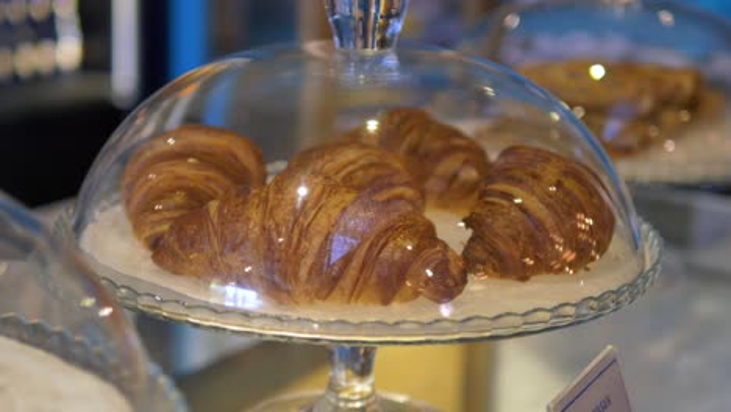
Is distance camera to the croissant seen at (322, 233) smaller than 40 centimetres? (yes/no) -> no
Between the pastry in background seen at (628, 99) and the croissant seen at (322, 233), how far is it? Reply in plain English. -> I get 58.3 centimetres.
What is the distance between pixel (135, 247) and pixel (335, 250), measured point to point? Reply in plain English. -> Estimated: 11.3 centimetres.
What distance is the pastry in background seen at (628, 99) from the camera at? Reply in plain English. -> I'd say 129.3 centimetres.
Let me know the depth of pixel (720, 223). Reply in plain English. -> Somewhere near 139.9 centimetres.
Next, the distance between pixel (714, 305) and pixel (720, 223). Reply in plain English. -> I get 25.5 centimetres.
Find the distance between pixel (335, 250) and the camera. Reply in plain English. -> Somewhere near 75.9 centimetres.
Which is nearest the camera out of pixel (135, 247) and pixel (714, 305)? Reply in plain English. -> Pixel (135, 247).
